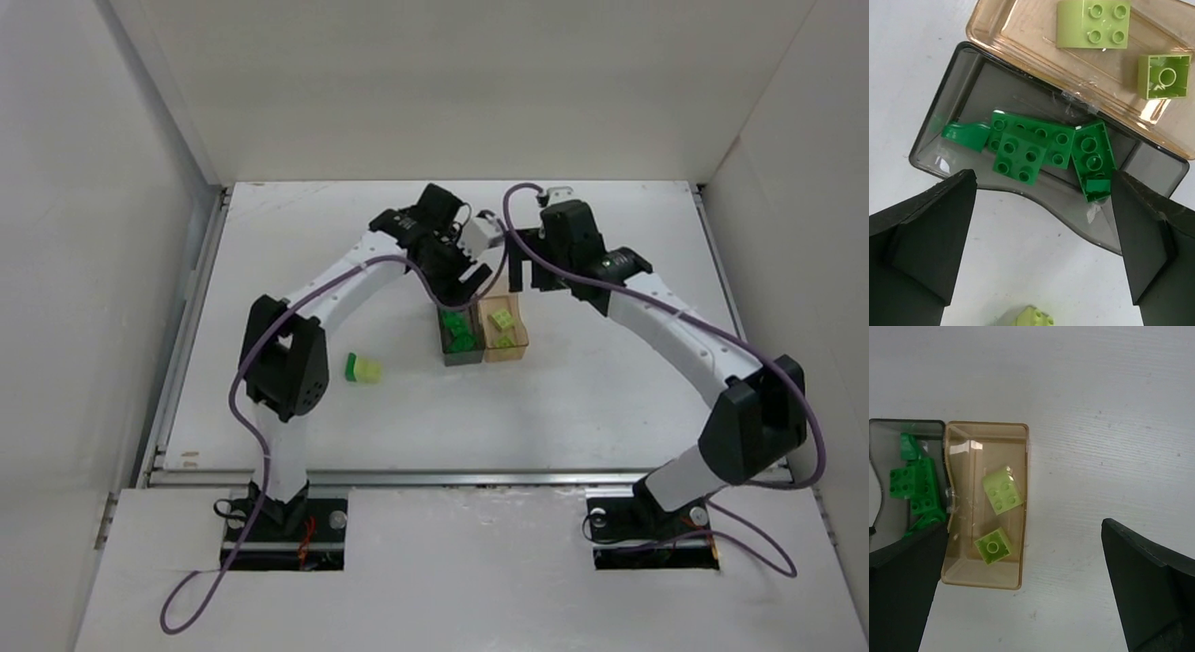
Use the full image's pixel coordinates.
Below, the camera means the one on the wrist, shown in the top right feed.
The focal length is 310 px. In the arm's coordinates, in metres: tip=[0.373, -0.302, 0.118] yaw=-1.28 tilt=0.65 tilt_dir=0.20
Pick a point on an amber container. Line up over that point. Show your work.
Amber container: pixel (1023, 18)
Going straight down, the gripper lands at: (1037, 147)
Gap right in the image ≈ -0.009 m
Gap up in the image ≈ 0.086 m
Image right, in the arm's axes = (cos(yaw), sin(yaw)) = (cos(-1.28), sin(-1.28)) = (0.287, -0.958)
Image up, in the arm's axes = (-sin(yaw), cos(yaw)) = (0.958, 0.287)
Move = gap right × image right + gap up × image up = -0.009 × (0.287, -0.958) + 0.086 × (0.958, 0.287) = (0.080, 0.033) m
Target = tip + move = (0.373, -0.302) + (0.080, 0.033) = (0.453, -0.269) m
Distance to move = √(0.080² + 0.033²) = 0.087 m
Already lined up (within 0.02 m)? 0.087 ≥ 0.02, so no
